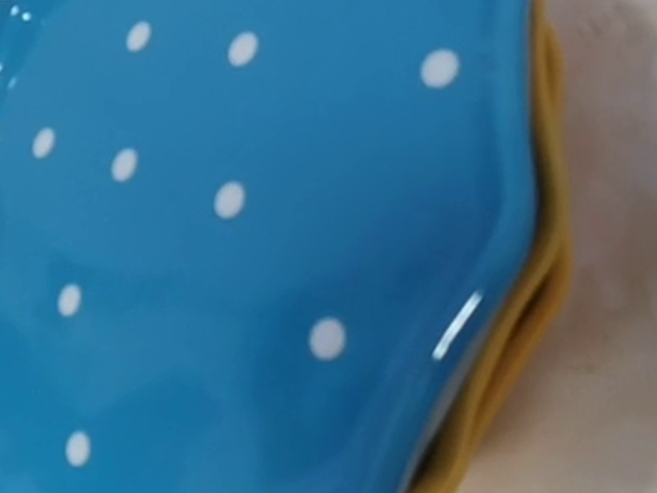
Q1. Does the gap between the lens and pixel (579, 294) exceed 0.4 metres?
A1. No.

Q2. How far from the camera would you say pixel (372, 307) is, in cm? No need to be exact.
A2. 14 centimetres.

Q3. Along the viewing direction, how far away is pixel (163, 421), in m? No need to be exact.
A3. 0.16 metres.

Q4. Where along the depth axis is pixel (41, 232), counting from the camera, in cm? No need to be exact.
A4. 20 centimetres.

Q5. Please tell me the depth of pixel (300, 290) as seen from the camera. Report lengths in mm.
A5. 149 millimetres.

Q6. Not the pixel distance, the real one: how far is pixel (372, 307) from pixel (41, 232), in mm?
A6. 94 millimetres.

